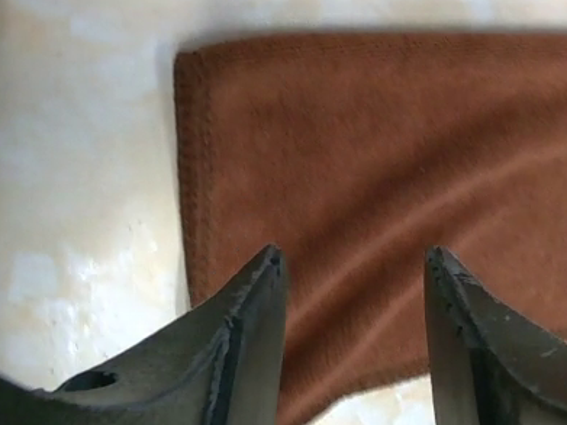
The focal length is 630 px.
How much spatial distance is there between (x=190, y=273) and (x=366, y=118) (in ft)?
0.267

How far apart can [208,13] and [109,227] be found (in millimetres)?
74

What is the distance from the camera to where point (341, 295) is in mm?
237

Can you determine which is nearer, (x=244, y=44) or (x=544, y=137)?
(x=244, y=44)

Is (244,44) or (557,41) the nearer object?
(244,44)

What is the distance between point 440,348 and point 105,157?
0.411ft

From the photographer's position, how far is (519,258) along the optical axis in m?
0.264

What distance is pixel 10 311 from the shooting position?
204 millimetres

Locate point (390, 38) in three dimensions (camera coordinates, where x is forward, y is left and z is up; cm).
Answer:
(21.5, -3.8, 6.1)

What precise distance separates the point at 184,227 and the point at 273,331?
0.096m

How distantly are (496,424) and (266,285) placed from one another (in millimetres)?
57

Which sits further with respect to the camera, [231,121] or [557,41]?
[557,41]

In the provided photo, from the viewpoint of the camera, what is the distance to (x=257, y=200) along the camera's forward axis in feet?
0.713

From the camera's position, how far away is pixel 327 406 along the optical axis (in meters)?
0.254

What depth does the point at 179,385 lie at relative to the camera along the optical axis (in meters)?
0.073

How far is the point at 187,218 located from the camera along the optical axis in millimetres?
212

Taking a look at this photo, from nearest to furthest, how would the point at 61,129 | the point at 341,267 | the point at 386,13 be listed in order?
the point at 61,129, the point at 386,13, the point at 341,267

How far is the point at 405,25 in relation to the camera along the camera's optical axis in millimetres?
217

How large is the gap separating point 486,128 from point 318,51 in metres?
0.077

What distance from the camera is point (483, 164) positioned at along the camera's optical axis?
0.795 feet

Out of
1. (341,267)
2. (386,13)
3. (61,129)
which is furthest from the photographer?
(341,267)

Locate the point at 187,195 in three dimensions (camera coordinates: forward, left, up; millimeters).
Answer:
(209, 30, 6)

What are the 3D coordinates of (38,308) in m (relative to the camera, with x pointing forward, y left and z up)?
(0.206, 0.076, -0.030)
